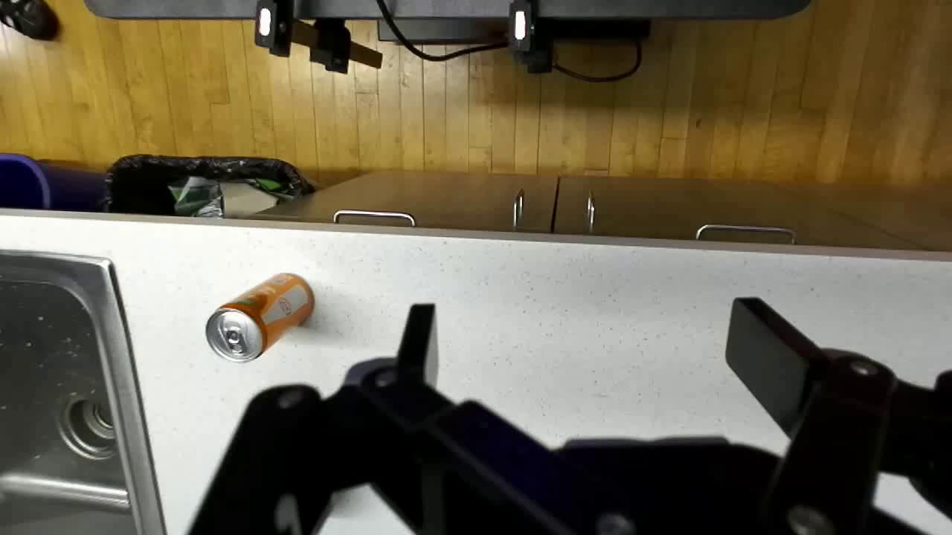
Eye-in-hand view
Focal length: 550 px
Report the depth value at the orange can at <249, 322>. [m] About 0.480 m
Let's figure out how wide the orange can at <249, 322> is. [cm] About 5.1 cm
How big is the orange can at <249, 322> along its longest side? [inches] About 4.3 in
